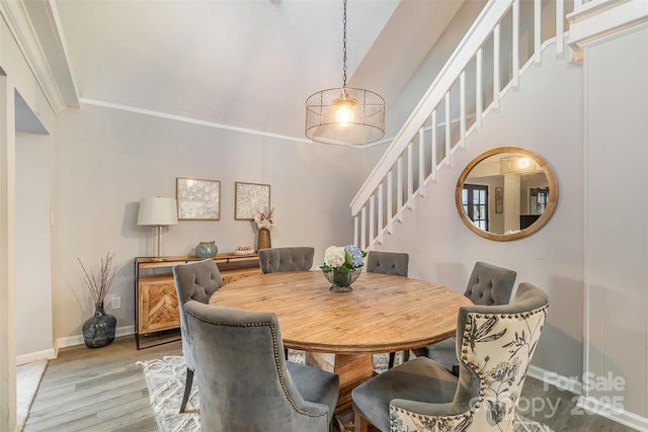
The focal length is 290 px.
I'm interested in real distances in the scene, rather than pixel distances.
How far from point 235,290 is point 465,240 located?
2111mm

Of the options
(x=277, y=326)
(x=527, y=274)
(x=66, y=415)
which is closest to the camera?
(x=277, y=326)

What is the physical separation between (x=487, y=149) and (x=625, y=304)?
4.80ft

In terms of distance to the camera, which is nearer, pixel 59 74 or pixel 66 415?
pixel 66 415

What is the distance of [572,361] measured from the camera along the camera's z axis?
2.20 meters

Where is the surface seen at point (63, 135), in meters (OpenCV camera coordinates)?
(-2.63, -0.82, 2.97)

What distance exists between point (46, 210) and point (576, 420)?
176 inches

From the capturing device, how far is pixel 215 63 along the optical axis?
3.30 m

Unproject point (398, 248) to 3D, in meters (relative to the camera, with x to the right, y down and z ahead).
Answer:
(0.84, 0.37, 3.32)

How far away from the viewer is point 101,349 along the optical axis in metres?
2.90

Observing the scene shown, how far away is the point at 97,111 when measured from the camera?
3125 mm

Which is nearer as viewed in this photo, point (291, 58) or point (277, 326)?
point (277, 326)

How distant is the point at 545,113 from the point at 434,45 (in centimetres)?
258

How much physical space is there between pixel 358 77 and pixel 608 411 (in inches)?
161

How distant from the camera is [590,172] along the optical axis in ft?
6.62

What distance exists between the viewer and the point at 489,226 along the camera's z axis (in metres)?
2.65

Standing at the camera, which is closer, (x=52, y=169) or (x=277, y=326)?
(x=277, y=326)

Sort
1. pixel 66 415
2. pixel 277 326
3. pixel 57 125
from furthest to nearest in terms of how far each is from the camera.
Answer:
1. pixel 57 125
2. pixel 66 415
3. pixel 277 326

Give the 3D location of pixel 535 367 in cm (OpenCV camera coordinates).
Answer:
(172, 124, 240)

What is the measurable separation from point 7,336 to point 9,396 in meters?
0.35

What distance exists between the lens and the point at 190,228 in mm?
3652

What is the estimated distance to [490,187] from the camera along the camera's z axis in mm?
2645

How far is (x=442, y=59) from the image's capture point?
13.8ft
